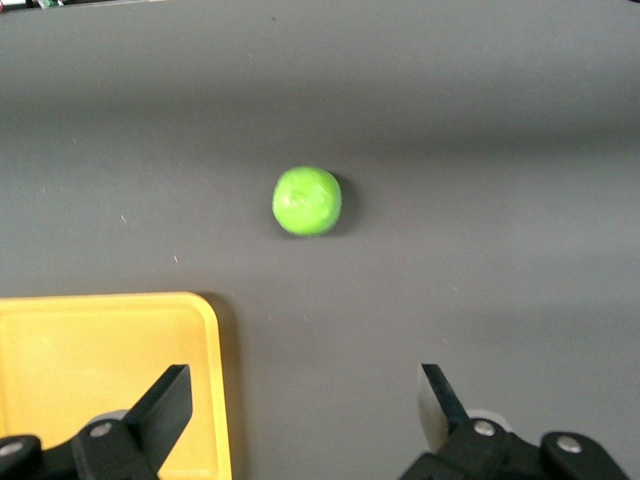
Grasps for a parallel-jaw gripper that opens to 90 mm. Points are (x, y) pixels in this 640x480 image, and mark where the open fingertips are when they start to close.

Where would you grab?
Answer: [[304, 245], [312, 158]]

